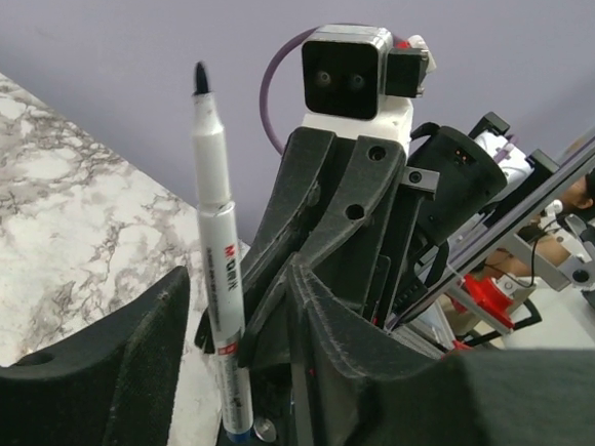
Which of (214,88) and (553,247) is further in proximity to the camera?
(553,247)

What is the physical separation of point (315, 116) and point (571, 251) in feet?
2.493

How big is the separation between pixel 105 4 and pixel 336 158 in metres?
0.606

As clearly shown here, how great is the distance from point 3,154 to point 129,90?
23.9 cm

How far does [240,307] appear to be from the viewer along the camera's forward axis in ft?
0.436

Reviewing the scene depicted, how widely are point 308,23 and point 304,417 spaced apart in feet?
2.140

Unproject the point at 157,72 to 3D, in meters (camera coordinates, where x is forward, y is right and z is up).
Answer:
(0.687, -0.223, 0.240)

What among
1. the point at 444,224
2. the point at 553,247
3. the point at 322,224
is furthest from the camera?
the point at 553,247

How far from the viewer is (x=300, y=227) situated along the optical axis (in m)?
0.190

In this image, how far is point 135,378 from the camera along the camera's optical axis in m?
0.079

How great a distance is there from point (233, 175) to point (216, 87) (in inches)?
5.93

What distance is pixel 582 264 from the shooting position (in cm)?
80.4

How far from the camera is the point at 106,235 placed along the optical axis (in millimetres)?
545

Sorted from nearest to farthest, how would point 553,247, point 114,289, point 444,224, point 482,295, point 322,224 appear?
point 322,224, point 444,224, point 114,289, point 553,247, point 482,295

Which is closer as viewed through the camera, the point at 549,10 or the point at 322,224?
the point at 322,224

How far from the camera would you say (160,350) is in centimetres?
10.0

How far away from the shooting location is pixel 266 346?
0.147m

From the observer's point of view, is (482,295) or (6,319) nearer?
(6,319)

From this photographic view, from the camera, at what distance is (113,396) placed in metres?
0.066

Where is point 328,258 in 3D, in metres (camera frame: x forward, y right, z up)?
(0.196, 0.013, -0.016)

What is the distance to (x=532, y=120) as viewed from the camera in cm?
71.4

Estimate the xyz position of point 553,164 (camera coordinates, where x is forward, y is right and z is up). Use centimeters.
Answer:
(47.5, 26.0, 6.0)

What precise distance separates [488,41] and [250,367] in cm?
67.2
